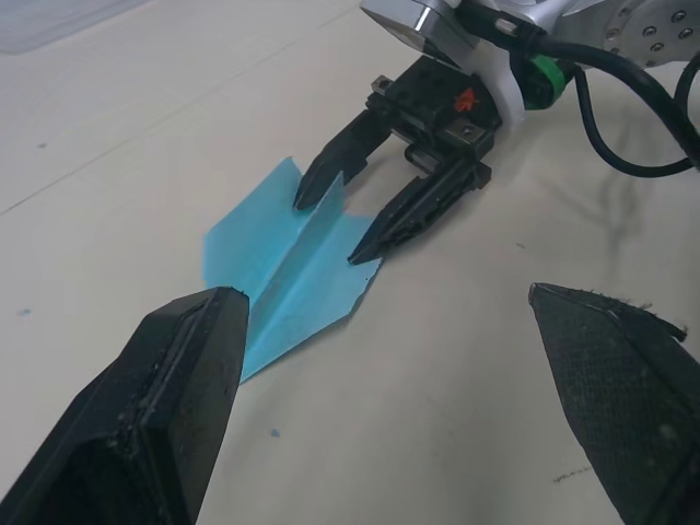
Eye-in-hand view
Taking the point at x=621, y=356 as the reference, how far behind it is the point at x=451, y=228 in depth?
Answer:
I'd say 0.170m.
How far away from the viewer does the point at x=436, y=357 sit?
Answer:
0.194m, roughly.
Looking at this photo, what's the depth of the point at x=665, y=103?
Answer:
Its depth is about 0.166m.
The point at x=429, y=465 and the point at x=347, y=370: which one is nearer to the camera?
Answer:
The point at x=429, y=465 is nearer.
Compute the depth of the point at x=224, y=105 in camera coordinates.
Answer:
The point at x=224, y=105 sits about 0.335m away.
